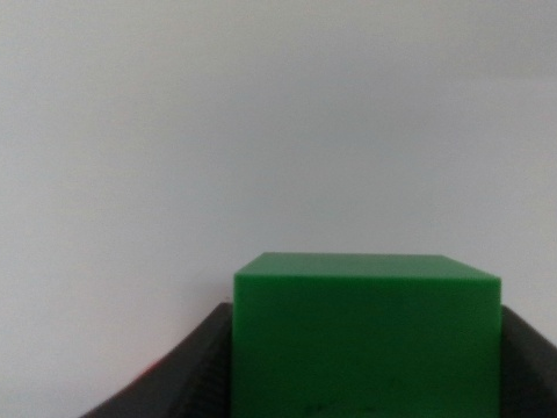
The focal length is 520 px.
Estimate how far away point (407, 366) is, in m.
0.101
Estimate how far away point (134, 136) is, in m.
0.316
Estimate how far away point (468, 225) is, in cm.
30.8
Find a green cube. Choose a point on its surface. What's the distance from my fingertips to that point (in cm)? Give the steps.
Where the fingertips would meet: pixel (357, 347), depth ≈ 11.9 cm
Green cube: pixel (368, 329), depth ≈ 10.2 cm
Forward = object depth − fingertip depth = 10.2 − 11.9 = -1.7 cm
Right of the fingertips ≈ 0.1 cm
Down from the fingertips ≈ -0.8 cm
Straight-line distance = √(forward² + right² + down²) = √((-1.7)² + 0.1² + (-0.8)²) = 1.9 cm
